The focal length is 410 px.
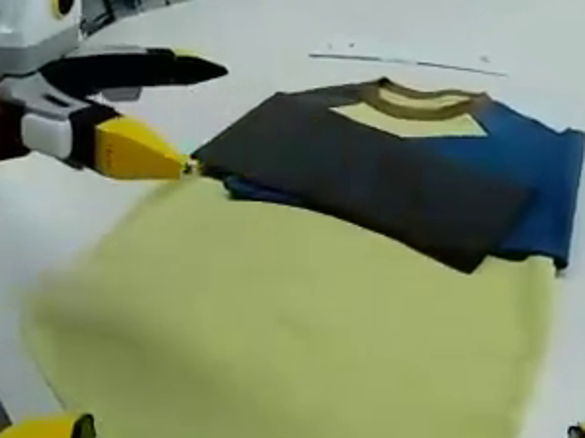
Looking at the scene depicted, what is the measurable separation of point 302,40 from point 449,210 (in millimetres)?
495

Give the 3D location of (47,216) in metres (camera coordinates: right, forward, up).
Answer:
(-0.295, 0.435, 0.006)

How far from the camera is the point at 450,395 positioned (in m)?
0.183

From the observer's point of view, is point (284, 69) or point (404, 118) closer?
point (404, 118)

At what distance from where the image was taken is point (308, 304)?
0.252 meters

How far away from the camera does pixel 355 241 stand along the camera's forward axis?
0.282 meters

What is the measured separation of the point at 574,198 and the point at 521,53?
0.317 meters

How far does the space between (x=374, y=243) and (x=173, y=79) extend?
182 mm

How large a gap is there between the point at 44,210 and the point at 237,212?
0.943 feet

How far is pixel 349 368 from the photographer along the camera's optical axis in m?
0.212

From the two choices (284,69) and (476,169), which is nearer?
(476,169)

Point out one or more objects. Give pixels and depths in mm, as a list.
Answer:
- garment (404,173): 319 mm
- thin pale strip (404,61): 496 mm

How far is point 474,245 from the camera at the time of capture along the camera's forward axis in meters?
0.245

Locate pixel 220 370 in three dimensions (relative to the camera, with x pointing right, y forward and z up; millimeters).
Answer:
(-44, 231, -89)

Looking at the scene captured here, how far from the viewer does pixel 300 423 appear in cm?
19.5

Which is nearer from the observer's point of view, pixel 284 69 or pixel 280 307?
pixel 280 307

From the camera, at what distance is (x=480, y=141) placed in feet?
1.059

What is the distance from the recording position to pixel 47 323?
0.981 ft
